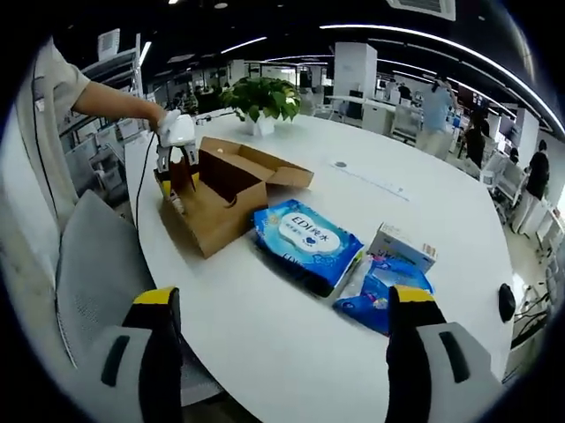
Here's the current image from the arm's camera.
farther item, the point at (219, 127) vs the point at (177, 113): the point at (219, 127)
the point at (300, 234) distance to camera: 29.1 centimeters
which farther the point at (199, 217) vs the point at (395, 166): the point at (395, 166)
